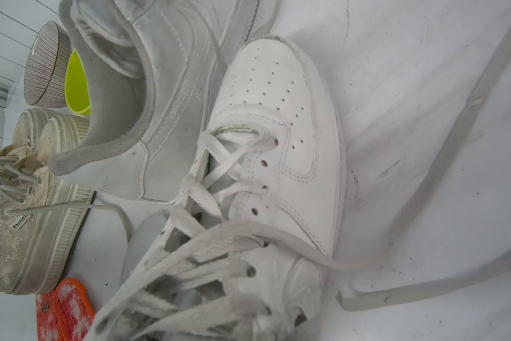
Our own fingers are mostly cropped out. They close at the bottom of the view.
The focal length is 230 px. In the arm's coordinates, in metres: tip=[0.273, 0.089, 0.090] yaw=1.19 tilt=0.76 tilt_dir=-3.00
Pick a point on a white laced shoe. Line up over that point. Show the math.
White laced shoe: at (253, 256)
Going straight down, the gripper lands at: (332, 293)
Offset right in the picture ≈ -0.007 m
Offset up in the picture ≈ 0.028 m
Picture right, in the arm's axes = (cos(yaw), sin(yaw)) = (cos(1.19), sin(1.19)) = (0.372, 0.928)
Picture up, in the arm's axes = (-sin(yaw), cos(yaw)) = (-0.928, 0.372)
Move = offset right * picture right + offset up * picture up = -0.007 * (0.372, 0.928) + 0.028 * (-0.928, 0.372) = (-0.029, 0.004) m
Target = tip + move = (0.273, 0.089) + (-0.029, 0.004) = (0.244, 0.093) m
Distance to move = sqrt((-0.029)^2 + 0.004^2) = 0.029 m
Lined up to begin with (within 0.02 m)? 0.029 >= 0.02, so no
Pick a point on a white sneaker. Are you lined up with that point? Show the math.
White sneaker: at (132, 159)
Going straight down, the gripper lands at: (332, 293)
Offset right in the picture ≈ -0.106 m
Offset up in the picture ≈ 0.082 m
Picture right, in the arm's axes = (cos(yaw), sin(yaw)) = (cos(1.19), sin(1.19)) = (0.372, 0.928)
Picture up, in the arm's axes = (-sin(yaw), cos(yaw)) = (-0.928, 0.372)
Move = offset right * picture right + offset up * picture up = -0.106 * (0.372, 0.928) + 0.082 * (-0.928, 0.372) = (-0.116, -0.068) m
Target = tip + move = (0.273, 0.089) + (-0.116, -0.068) = (0.157, 0.021) m
Distance to move = sqrt((-0.116)^2 + (-0.068)^2) = 0.134 m
Lined up (within 0.02 m)? 0.134 >= 0.02, so no
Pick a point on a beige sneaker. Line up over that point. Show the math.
Beige sneaker: at (24, 223)
Going straight down, the gripper lands at: (332, 293)
Offset right in the picture ≈ -0.385 m
Offset up in the picture ≈ 0.055 m
Picture right, in the arm's axes = (cos(yaw), sin(yaw)) = (cos(1.19), sin(1.19)) = (0.372, 0.928)
Picture up, in the arm's axes = (-sin(yaw), cos(yaw)) = (-0.928, 0.372)
Move = offset right * picture right + offset up * picture up = -0.385 * (0.372, 0.928) + 0.055 * (-0.928, 0.372) = (-0.194, -0.337) m
Target = tip + move = (0.273, 0.089) + (-0.194, -0.337) = (0.079, -0.248) m
Distance to move = sqrt((-0.194)^2 + (-0.337)^2) = 0.389 m
Lined up to begin with (within 0.02 m)? 0.389 >= 0.02, so no
